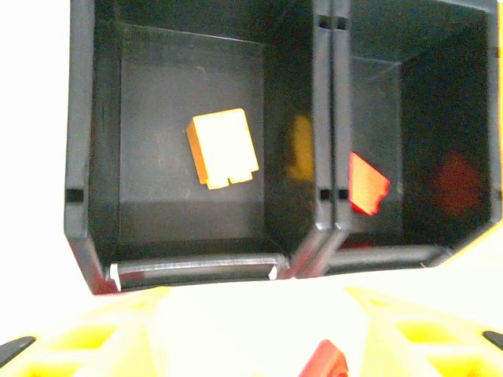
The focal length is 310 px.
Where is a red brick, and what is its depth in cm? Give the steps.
Pixel: (369, 183)
Edge pixels: (367, 214), (369, 163)
Apparent size = sqrt((369 - 367)**2 + (214 - 163)**2) = 51 px
Real size ~ 3.9 cm
Distance from the camera = focal length * real size / apparent size = 310 * 3.9 / 51 = 23.7 cm
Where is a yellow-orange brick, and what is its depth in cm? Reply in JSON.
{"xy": [225, 147], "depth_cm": 18.6}
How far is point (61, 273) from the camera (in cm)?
19.1
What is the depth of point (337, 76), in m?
0.16
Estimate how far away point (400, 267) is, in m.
0.22
